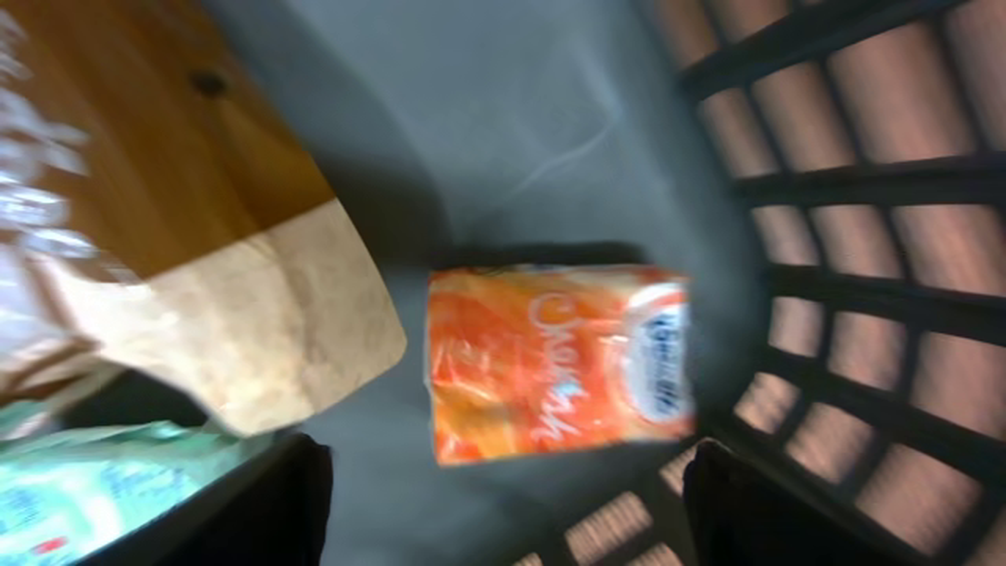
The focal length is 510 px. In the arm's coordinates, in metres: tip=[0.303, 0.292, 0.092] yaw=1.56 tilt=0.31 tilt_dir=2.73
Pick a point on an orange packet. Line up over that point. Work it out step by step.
Orange packet: pixel (557, 338)
Going straight down, the gripper lands at: (481, 383)
Gap right in the picture ~ 0.020 m
Gap up in the picture ~ 0.012 m
Picture right, in the arm's axes = (cos(yaw), sin(yaw)) = (cos(1.56), sin(1.56)) = (0.011, 1.000)
Picture up, in the arm's axes = (-sin(yaw), cos(yaw)) = (-1.000, 0.011)
Move = gap right * picture right + gap up * picture up = 0.020 * (0.011, 1.000) + 0.012 * (-1.000, 0.011) = (-0.012, 0.020) m
New position = tip + move = (0.303, 0.292) + (-0.012, 0.020) = (0.291, 0.312) m
Length of the move = sqrt((-0.012)**2 + 0.020**2) = 0.023 m
Lined up to begin with (within 0.02 m)? 0.023 >= 0.02, so no
